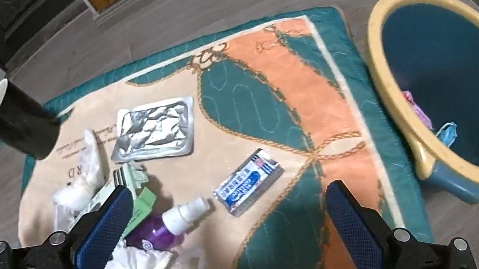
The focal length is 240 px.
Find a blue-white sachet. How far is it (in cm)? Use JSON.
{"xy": [249, 182], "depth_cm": 19.6}
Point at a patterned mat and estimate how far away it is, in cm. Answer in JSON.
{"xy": [270, 95], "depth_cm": 23.9}
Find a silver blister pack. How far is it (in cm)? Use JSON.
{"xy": [154, 129], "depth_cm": 25.2}
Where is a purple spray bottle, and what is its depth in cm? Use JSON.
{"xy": [167, 223], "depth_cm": 17.8}
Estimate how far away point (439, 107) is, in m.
0.324
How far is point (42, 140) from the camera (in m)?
0.275
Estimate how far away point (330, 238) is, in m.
0.164
